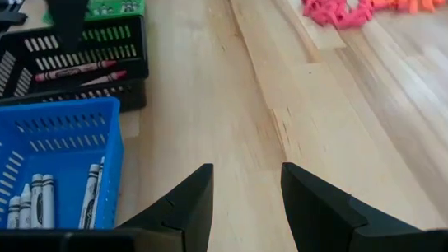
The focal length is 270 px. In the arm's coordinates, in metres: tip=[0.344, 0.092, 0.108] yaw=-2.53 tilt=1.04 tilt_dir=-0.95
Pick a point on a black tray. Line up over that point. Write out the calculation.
Black tray: at (13, 67)
Where the gripper would land: (242, 250)
Gap right in the picture: about -0.240 m
Gap up in the picture: about 0.172 m
Picture right, in the arm's axes = (cos(yaw), sin(yaw)) = (cos(-2.53), sin(-2.53)) = (-0.819, -0.574)
Picture up, in the arm's axes = (-sin(yaw), cos(yaw)) = (0.574, -0.819)
Move = gap right * picture right + gap up * picture up = -0.240 * (-0.819, -0.574) + 0.172 * (0.574, -0.819) = (0.295, -0.003) m
New position = tip + move = (0.344, 0.092) + (0.295, -0.003) = (0.639, 0.089) m
Distance to move = sqrt(0.295^2 + (-0.003)^2) = 0.295 m
Lined up before the move (within 0.02 m)? 0.295 >= 0.02, so no
